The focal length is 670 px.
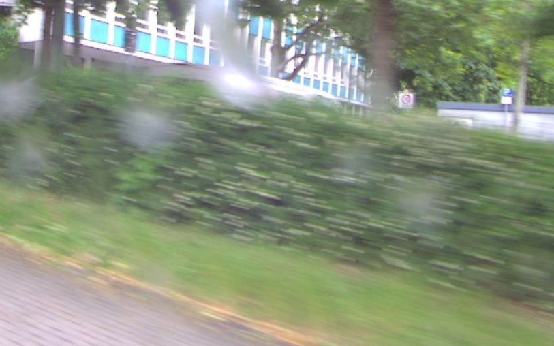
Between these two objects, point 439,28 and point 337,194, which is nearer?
point 337,194

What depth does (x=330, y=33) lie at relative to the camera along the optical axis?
21502 millimetres

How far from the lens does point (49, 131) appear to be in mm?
7691

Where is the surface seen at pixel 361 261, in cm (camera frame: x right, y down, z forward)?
(74, 77, 636)

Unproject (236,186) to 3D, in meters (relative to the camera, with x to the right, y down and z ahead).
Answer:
(-0.41, 0.13, 6.58)

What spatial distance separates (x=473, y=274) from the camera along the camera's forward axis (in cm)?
599

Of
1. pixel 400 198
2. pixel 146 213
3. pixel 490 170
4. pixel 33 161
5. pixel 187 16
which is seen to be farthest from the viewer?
pixel 187 16

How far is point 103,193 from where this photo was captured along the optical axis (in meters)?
7.35

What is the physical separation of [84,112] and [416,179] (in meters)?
3.71

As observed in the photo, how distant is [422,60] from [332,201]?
18792 millimetres

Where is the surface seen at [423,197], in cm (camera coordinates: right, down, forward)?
(118, 18, 582)

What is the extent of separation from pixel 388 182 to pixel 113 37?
28832 mm

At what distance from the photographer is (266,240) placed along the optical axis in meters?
6.36

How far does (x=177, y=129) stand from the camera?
6.80 m

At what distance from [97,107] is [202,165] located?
145 centimetres

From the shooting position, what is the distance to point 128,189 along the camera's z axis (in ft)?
23.0

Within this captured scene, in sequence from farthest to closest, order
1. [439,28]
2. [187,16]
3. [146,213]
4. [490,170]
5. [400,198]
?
[439,28] > [187,16] > [146,213] > [400,198] > [490,170]

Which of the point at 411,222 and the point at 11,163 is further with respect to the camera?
the point at 11,163

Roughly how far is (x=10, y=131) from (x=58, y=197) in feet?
3.41

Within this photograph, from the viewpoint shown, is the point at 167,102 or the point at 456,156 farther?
the point at 167,102

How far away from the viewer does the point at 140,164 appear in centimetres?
703

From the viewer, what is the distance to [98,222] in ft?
21.5

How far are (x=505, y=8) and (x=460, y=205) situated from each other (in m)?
17.8
